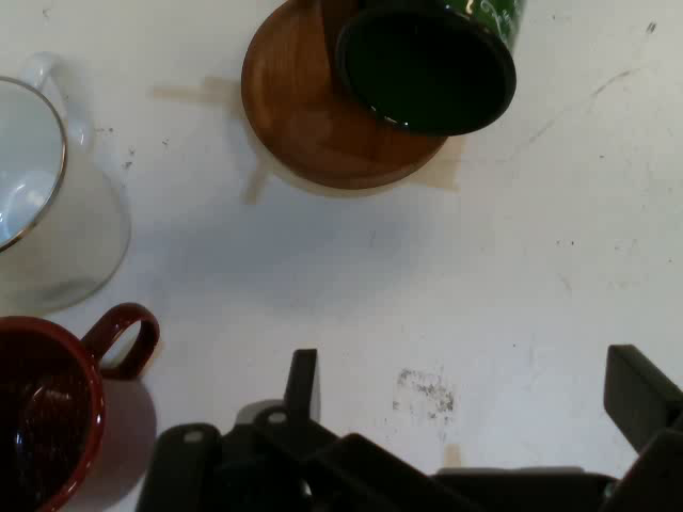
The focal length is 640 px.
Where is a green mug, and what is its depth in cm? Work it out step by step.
Position in the image: (428, 63)
Edge pixels: (337, 68), (514, 68)
Size in the image = 514 − 337 = 177 px
Physical size ≈ 9.3 cm
Distance from the camera = focal length × physical size ÷ size in the image = 640 × 9.3 ÷ 177 = 33.6 cm
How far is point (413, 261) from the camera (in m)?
0.396
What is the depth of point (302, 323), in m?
0.390
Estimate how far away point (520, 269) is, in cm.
38.8
